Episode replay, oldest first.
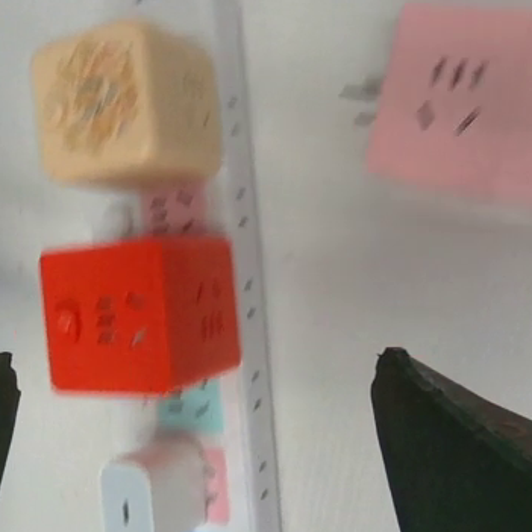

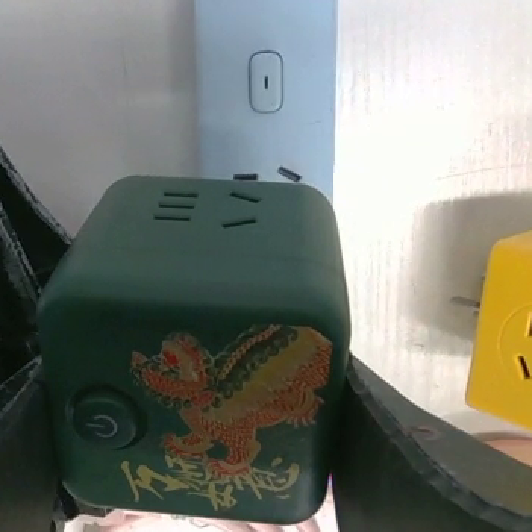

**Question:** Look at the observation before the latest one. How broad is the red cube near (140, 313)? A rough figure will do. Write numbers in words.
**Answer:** Eight centimetres

